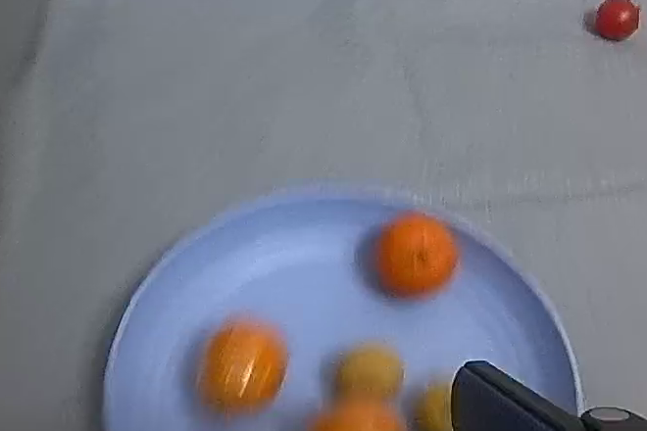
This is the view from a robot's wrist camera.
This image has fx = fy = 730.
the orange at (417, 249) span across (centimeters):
4
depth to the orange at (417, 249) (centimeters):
31
